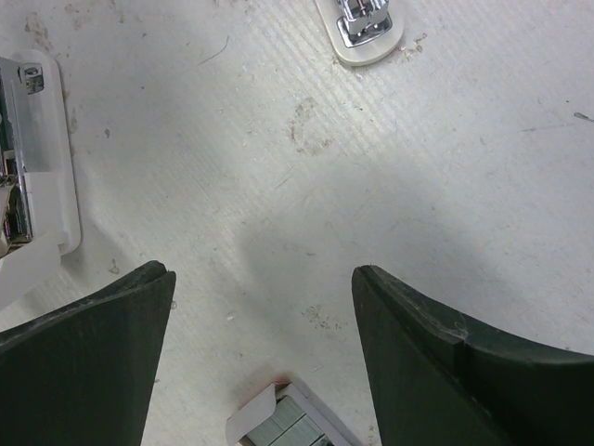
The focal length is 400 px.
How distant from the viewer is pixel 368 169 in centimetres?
18.2

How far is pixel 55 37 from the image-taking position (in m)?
0.20

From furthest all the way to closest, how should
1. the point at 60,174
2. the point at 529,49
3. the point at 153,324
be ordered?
1. the point at 60,174
2. the point at 529,49
3. the point at 153,324

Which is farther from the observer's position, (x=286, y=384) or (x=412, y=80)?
(x=286, y=384)

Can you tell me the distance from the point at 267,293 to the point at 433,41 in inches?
5.26

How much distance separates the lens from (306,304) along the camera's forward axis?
0.636 feet

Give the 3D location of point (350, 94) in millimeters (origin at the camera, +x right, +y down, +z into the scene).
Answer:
(23, -57, 179)

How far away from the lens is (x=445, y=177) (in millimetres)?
177

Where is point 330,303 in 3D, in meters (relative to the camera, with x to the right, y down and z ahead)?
(0.016, 0.038, 0.192)

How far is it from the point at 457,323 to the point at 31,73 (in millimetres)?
214

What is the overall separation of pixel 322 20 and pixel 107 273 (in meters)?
0.17

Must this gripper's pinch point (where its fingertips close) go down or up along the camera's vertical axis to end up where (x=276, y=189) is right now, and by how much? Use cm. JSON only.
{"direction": "up", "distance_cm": 3.4}

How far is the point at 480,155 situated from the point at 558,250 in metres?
0.05

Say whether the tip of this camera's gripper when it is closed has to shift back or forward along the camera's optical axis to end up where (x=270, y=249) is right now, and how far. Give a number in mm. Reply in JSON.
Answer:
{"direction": "forward", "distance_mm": 45}

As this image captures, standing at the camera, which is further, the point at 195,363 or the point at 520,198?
the point at 195,363

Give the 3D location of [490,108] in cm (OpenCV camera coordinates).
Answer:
(8.0, -4.7, 17.1)

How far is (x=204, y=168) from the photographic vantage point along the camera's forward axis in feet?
0.64

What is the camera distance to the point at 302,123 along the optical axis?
0.18 m

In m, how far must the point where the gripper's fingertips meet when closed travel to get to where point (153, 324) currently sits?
0.04

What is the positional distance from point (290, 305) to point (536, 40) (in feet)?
0.50

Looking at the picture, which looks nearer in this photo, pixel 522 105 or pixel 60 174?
pixel 522 105

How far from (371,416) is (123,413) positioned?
0.13 metres

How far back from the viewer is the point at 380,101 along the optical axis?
17.8 centimetres

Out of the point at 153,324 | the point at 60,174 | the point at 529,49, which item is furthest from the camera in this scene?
the point at 60,174

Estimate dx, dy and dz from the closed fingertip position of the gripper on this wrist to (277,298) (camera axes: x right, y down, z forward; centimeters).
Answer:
(0.4, 1.9, 4.7)

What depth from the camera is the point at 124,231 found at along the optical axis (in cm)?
20.5

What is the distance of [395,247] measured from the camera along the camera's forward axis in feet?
0.60
